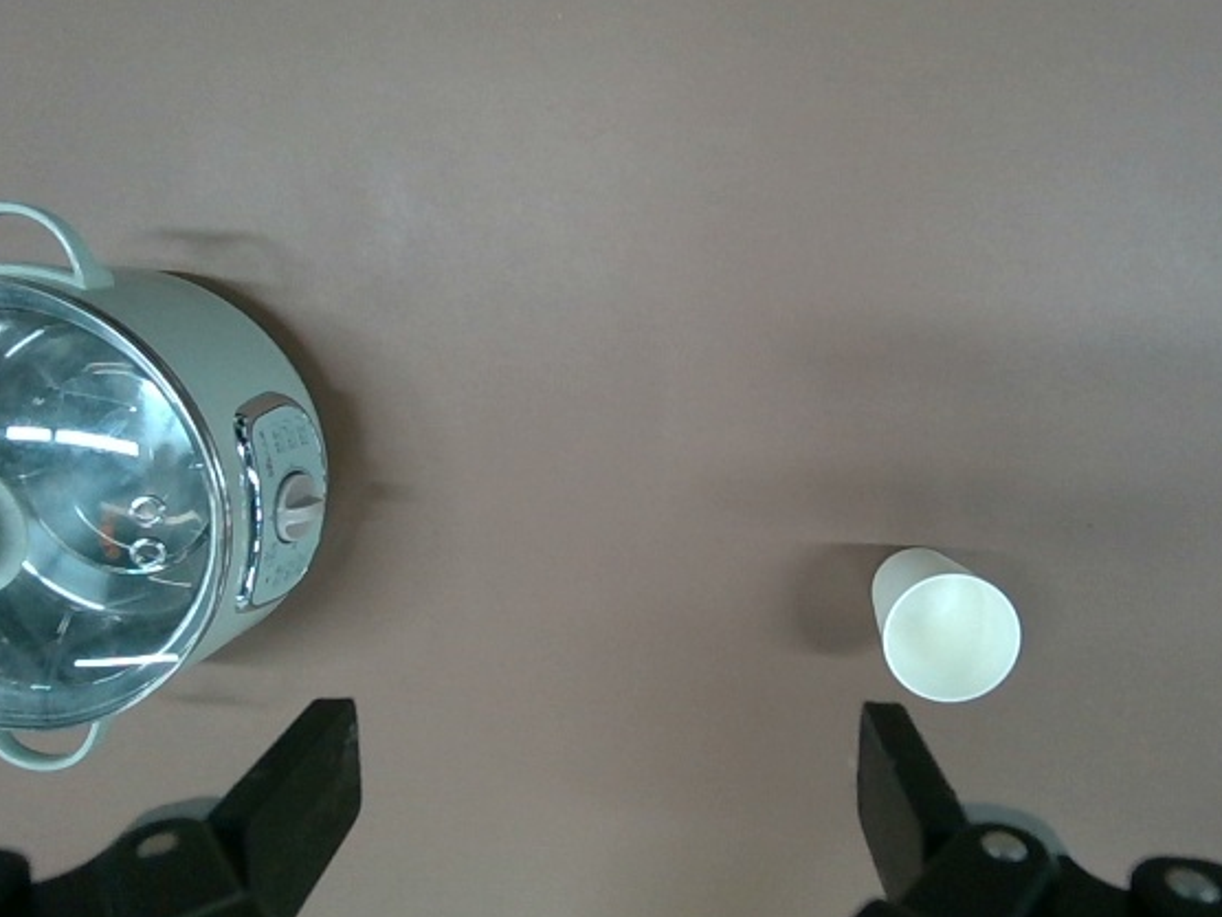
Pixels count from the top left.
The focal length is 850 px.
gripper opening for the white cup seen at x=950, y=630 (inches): 3.4
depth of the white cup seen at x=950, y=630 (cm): 47.9
